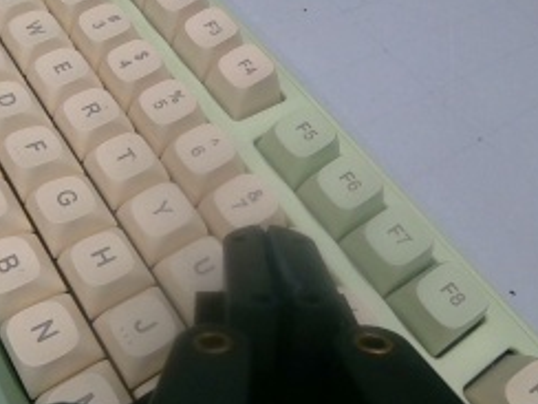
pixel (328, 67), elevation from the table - 0 inches
